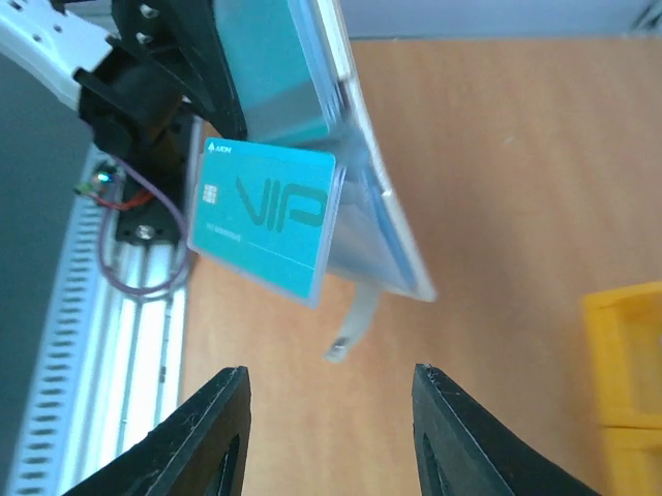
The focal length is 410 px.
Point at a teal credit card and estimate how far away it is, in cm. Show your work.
Position in the image: (267, 198)
Edge pixels: (251, 277), (277, 147)
Apparent span = sqrt((277 - 251)^2 + (277 - 147)^2) = 133 px
Physical span: about 5.5 cm
Depth = focal length * physical span / apparent span = 410 * 5.5 / 133 = 17.0 cm
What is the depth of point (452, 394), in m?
0.08
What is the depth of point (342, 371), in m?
0.39
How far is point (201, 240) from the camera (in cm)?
19.8
